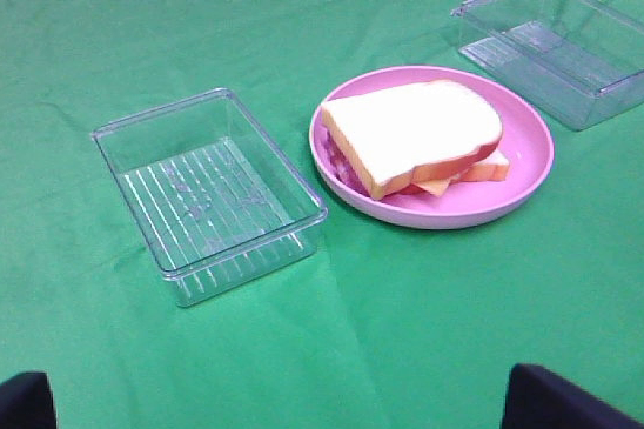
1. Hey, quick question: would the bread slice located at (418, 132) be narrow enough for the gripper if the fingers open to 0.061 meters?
Nope
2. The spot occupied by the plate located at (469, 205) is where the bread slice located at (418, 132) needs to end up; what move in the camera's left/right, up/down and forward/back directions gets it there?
Right 0.040 meters, down 0.065 meters, back 0.013 meters
